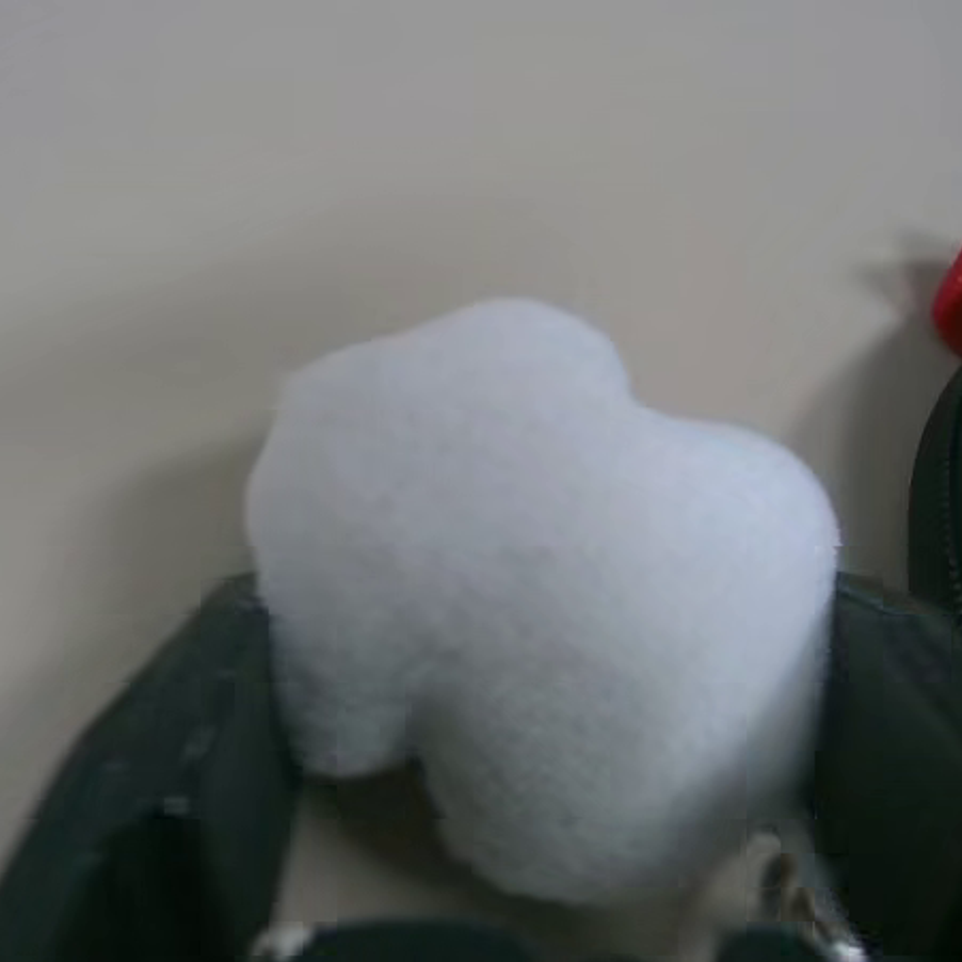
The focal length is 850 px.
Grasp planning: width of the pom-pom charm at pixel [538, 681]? 4.3 cm
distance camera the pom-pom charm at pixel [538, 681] 7.5 cm
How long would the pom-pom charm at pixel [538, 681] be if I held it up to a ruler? 6.3 cm
